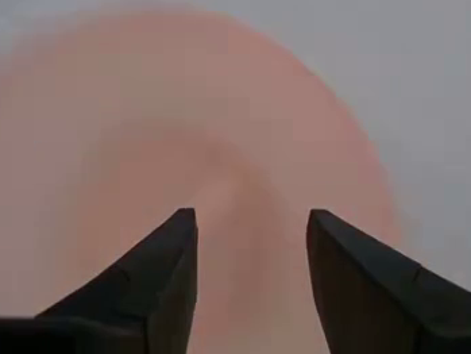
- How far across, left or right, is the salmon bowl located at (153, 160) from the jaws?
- Just about 0.037 metres left.
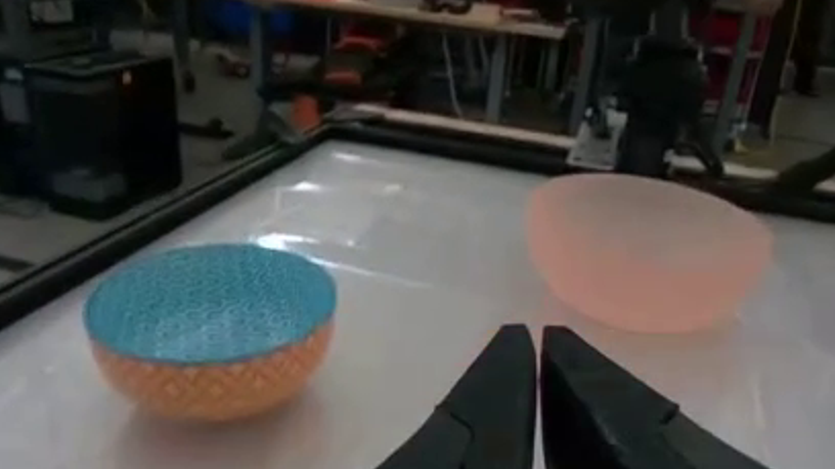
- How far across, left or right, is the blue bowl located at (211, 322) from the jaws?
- Just about 0.173 metres left.
